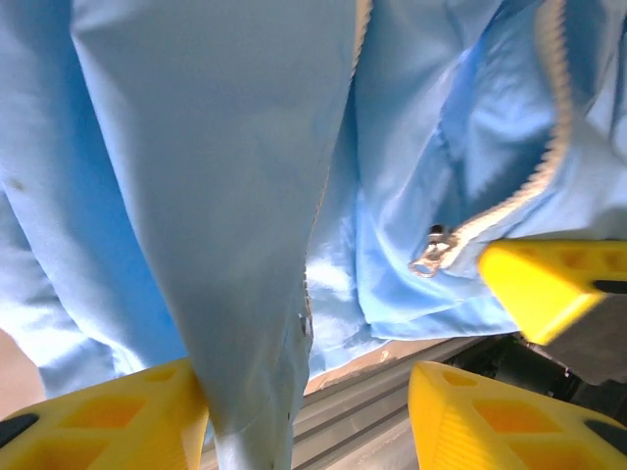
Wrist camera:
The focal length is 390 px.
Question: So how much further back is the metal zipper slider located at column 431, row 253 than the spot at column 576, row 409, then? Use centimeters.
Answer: 8.6

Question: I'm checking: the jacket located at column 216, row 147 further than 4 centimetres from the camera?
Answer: Yes.

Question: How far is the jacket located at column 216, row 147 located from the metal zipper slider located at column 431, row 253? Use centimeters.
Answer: 10.0

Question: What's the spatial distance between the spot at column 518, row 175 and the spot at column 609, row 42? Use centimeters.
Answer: 4.7

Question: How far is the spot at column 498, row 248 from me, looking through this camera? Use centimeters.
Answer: 14.5

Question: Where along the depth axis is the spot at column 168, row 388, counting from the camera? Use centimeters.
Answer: 7.5

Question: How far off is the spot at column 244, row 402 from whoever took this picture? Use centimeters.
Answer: 8.8

